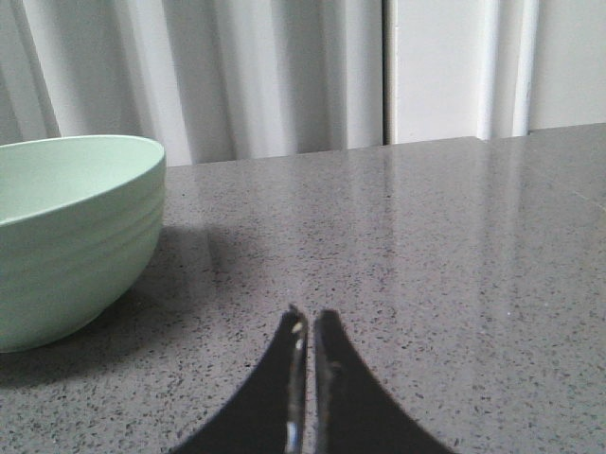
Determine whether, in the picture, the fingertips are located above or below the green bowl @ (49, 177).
In the picture, the fingertips are below the green bowl @ (49, 177).
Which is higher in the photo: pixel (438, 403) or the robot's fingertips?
The robot's fingertips are higher in the photo.
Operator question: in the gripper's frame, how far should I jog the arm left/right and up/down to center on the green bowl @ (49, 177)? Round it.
Go 20 cm left and 3 cm down.
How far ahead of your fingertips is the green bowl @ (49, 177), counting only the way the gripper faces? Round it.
26 cm ahead.
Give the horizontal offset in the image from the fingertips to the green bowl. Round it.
Roughly 20 cm left for the green bowl.
